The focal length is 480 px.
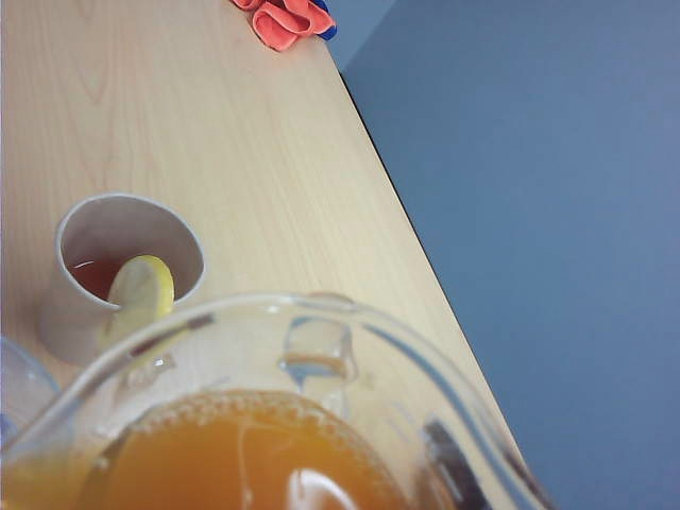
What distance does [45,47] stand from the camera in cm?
42.4

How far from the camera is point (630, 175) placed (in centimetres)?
128.9

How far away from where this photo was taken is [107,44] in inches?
18.79

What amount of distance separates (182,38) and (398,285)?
0.379 meters

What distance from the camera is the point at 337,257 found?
0.512 m

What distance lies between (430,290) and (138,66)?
402 mm

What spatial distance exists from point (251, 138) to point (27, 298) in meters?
0.299

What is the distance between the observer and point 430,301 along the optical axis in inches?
22.73

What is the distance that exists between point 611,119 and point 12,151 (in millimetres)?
1422

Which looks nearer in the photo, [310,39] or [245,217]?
[245,217]

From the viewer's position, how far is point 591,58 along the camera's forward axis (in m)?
1.408

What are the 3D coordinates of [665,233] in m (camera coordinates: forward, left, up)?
(1.212, -0.798, 0.051)

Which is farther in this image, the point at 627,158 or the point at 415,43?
the point at 415,43

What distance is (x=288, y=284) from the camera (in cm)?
44.6

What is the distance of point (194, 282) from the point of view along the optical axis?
269 mm

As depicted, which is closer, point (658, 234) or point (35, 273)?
point (35, 273)

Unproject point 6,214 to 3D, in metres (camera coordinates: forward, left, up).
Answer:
(0.321, 0.224, 0.026)
